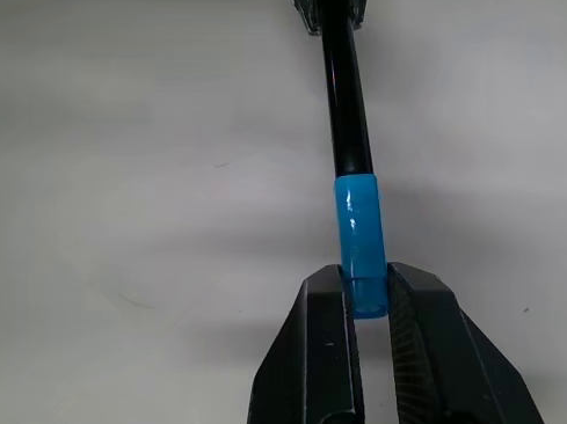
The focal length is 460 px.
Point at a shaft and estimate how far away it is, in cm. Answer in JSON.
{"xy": [341, 93], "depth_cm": 11.0}
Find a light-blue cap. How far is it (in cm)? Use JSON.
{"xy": [356, 238], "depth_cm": 9.9}
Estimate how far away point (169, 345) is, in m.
0.162
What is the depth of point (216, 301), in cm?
17.1
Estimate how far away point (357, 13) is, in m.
0.122
